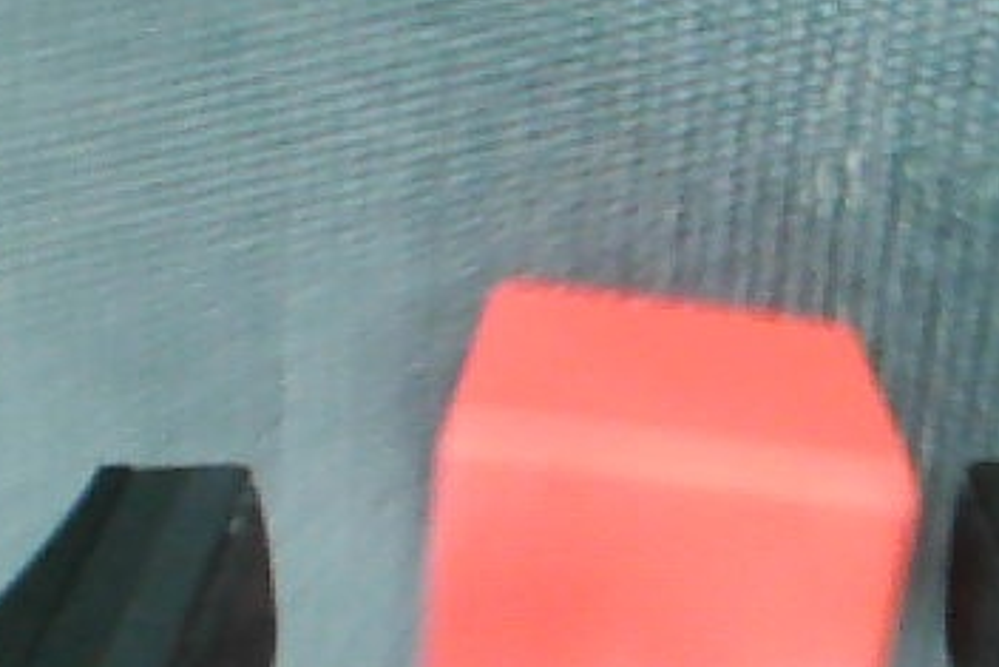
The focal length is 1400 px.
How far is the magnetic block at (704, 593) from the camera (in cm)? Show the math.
Real size ≈ 3.4 cm
Edges: (426, 553), (895, 622)
Size in pixels = √((895 - 426)² + (622 - 553)²) = 474 px
Distance = focal length · real size / size in pixels = 1400 · 3.4 / 474 = 10.0 cm
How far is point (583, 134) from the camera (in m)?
0.132
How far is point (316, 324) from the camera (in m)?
0.139
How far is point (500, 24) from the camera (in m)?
0.130
